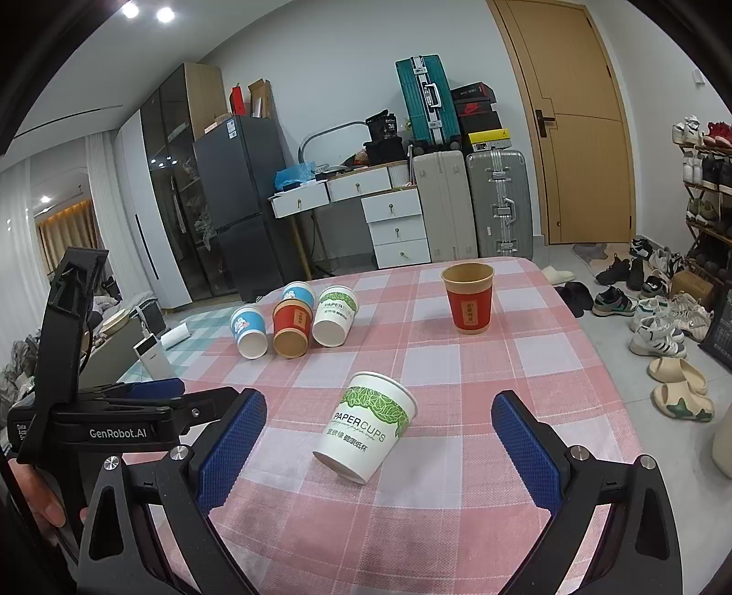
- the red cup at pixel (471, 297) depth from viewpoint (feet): 1.2
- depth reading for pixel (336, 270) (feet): 7.7
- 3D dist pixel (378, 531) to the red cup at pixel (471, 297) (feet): 1.0
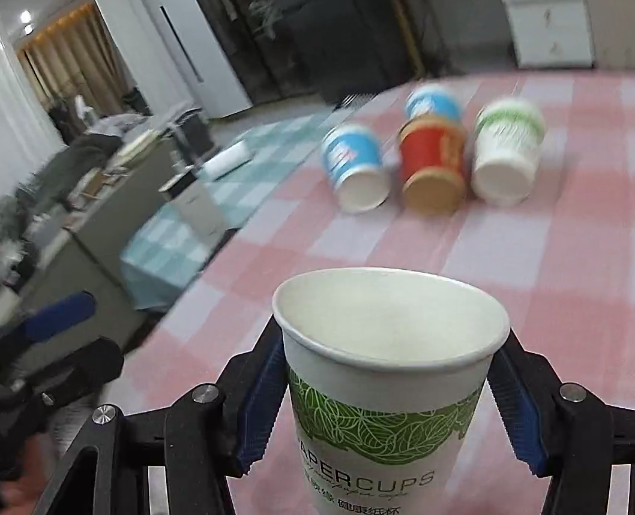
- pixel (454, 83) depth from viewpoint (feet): 1.8
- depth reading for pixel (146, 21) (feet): 8.1
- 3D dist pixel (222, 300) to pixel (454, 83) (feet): 1.6
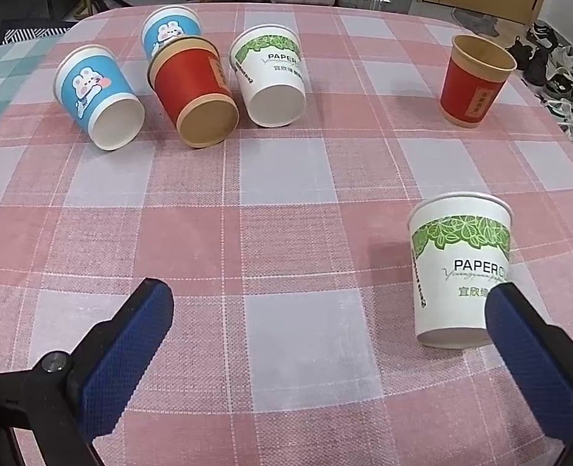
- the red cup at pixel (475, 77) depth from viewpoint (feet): 1.0
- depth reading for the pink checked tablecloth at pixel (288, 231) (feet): 0.9
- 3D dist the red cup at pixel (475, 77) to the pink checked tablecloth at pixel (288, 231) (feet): 0.8
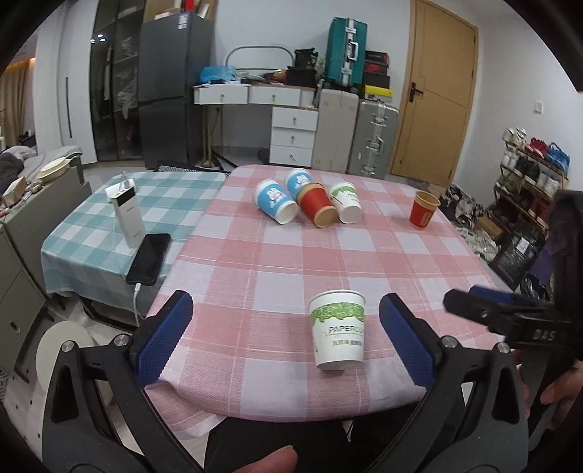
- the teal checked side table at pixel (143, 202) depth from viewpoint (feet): 2.2
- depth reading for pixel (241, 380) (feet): 0.7
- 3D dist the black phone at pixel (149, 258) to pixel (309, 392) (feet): 1.4
